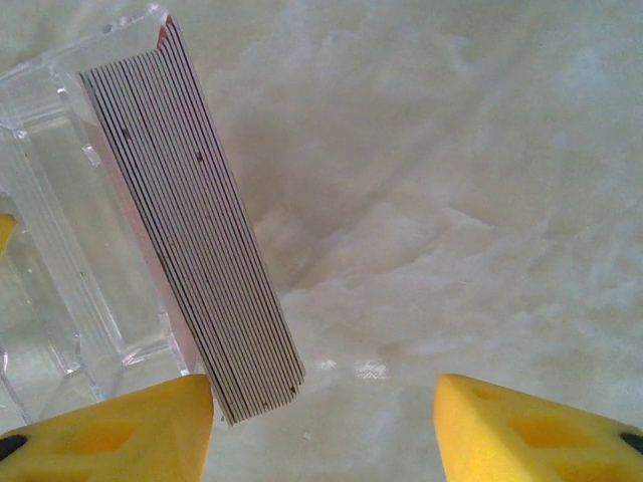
**Question:** I'd like the distance from the camera to the point at x=212, y=84. Measure in cm.
**Answer:** About 15.3cm

**Question:** Taking 8.6cm as the threshold, is the point at x=457, y=90 beyond it from the camera?
**Answer:** Yes

**Question:** Between the point at x=204, y=234 and the point at x=397, y=123, what's closest to the camera?
**Answer:** The point at x=204, y=234

**Question:** For the log: distance between the point at x=204, y=234 and the point at x=523, y=412, in cm?
**Answer:** About 7.2cm

**Question:** how far apart the point at x=457, y=90 and the point at x=397, y=123
Measure in cm.
**Answer:** About 2.6cm

